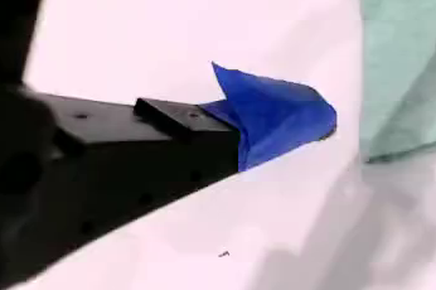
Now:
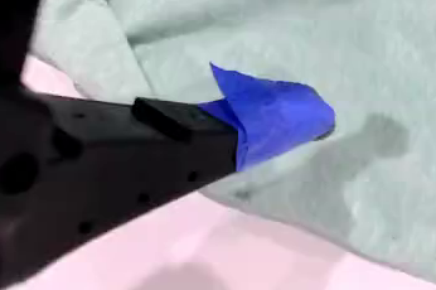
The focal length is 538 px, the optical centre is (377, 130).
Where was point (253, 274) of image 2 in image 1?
out of view
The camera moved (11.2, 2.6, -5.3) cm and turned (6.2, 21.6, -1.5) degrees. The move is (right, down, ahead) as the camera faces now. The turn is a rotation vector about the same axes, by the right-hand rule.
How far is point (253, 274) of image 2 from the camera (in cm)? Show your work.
In image 1: out of view, so can't triangulate
Estimated depth ≈ 15.2 cm
